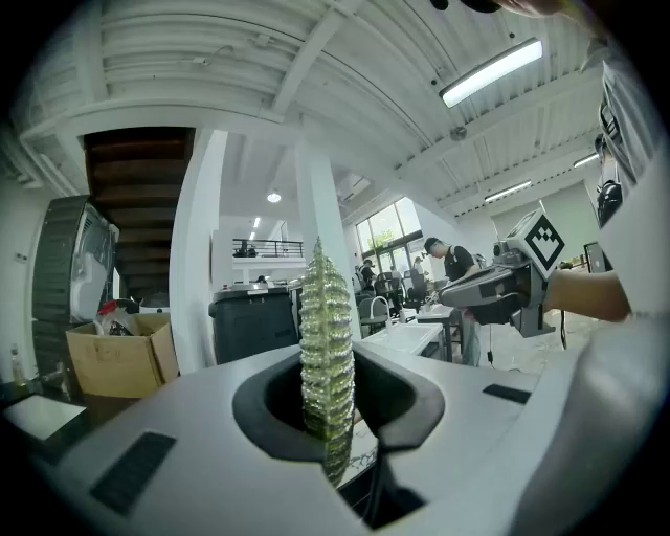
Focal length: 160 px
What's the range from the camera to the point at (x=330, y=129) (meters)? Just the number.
1.475
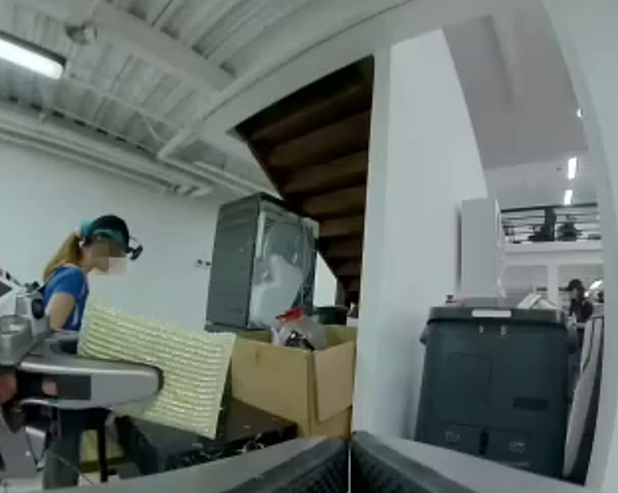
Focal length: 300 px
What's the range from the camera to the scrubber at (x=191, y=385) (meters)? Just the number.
0.235
